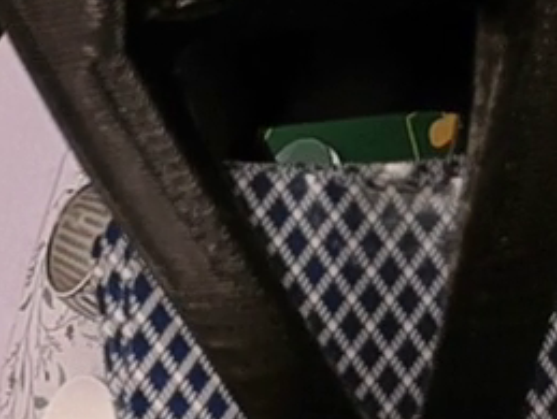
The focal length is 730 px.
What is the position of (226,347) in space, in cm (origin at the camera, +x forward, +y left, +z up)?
(6.9, 0.5, -1.3)

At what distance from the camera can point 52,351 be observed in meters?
0.62

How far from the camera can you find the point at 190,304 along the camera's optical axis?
68mm

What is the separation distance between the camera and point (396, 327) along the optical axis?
0.235 feet

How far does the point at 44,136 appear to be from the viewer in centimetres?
71.8

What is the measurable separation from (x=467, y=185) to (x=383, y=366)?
20 millimetres

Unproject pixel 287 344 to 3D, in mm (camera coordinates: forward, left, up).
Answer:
(68, -1, -13)

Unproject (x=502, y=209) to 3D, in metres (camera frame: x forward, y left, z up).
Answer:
(0.062, -0.019, 0.000)

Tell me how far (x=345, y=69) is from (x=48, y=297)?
1.968 ft

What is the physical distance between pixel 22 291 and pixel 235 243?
69.0 cm

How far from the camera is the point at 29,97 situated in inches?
27.70

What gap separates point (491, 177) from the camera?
61mm

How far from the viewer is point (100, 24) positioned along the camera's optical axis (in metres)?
0.06

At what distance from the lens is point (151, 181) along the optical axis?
65 mm

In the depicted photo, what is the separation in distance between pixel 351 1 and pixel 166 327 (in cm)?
3.8

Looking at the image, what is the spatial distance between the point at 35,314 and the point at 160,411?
2.081 ft

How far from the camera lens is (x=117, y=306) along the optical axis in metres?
0.08

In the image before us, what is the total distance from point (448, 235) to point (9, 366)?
688 millimetres
